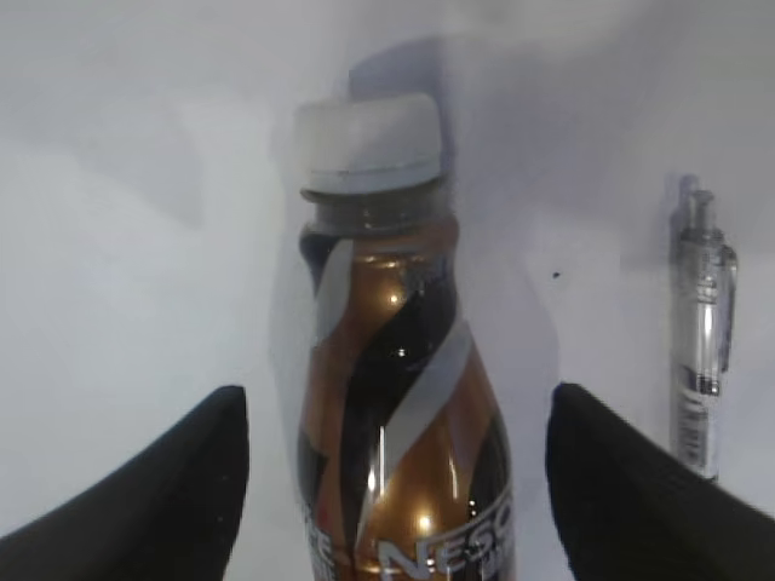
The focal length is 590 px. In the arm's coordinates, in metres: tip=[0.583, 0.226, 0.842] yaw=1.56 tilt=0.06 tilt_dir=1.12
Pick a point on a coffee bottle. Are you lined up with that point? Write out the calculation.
Coffee bottle: at (392, 400)
Going straight down, the gripper lands at: (396, 398)
Error right in the image ≈ 0.000 m
Error up in the image ≈ 0.000 m
Image right, in the arm's axes = (cos(yaw), sin(yaw)) = (cos(1.56), sin(1.56)) = (0.011, 1.000)
Image up, in the arm's axes = (-sin(yaw), cos(yaw)) = (-1.000, 0.011)
Move = error right · image right + error up · image up = 0.000 · (0.011, 1.000) + 0.000 · (-1.000, 0.011) = (0.000, 0.000) m
New position = tip + move = (0.583, 0.226) + (0.000, 0.000) = (0.583, 0.226) m
Length of the move = √(0.000² + 0.000²) = 0.000 m
Lined up (within 0.02 m)? 0.000 < 0.02, so yes
